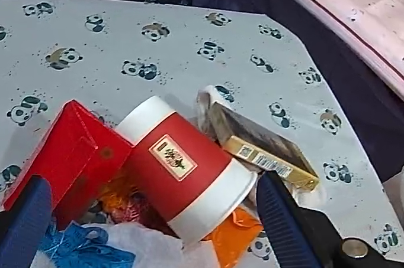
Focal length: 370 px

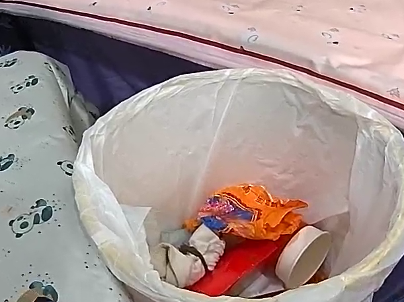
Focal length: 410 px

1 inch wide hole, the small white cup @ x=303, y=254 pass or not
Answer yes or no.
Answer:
no
